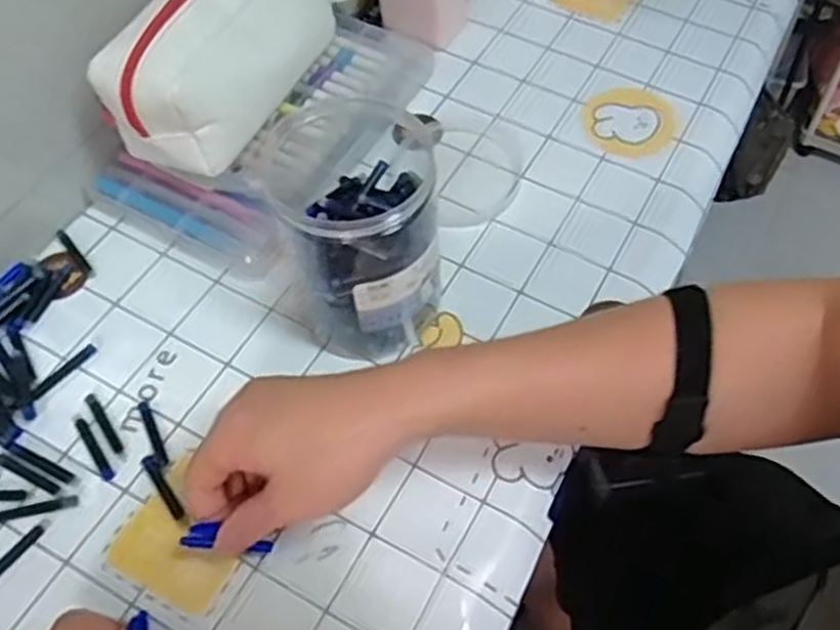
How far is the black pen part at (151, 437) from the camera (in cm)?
50.7
